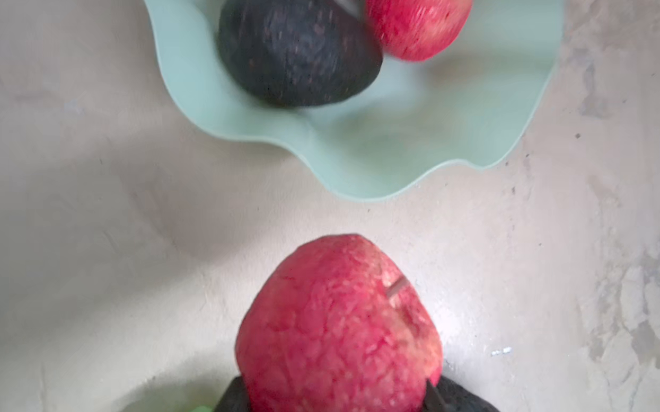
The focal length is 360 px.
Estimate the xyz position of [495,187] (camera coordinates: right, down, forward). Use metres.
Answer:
(0.114, -0.013, 0.245)

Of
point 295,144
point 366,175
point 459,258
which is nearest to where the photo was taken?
point 295,144

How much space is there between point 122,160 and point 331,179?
11.7 centimetres

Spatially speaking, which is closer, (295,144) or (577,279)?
(295,144)

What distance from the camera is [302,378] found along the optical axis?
3.09 inches

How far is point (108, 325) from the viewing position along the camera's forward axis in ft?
0.594

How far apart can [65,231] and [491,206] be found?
0.826 feet

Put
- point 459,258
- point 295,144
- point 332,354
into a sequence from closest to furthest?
point 332,354
point 295,144
point 459,258

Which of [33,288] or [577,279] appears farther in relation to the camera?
[577,279]

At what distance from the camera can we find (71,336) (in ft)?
0.580

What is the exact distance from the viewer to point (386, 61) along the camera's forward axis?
22.8 cm

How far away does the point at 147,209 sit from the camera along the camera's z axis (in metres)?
0.189

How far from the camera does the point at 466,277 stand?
23.4 centimetres

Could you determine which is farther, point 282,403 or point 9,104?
point 9,104

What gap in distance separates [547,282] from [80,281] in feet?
0.936

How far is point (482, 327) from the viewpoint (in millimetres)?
234

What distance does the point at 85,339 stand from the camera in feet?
0.584

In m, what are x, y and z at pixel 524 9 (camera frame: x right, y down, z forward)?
(0.113, -0.107, 0.204)

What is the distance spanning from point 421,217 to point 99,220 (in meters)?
0.183

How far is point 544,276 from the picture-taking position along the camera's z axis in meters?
0.249

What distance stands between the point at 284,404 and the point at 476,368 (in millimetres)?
192

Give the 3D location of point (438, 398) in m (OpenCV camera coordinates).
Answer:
(0.025, 0.041, 0.083)

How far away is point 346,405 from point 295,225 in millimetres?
137
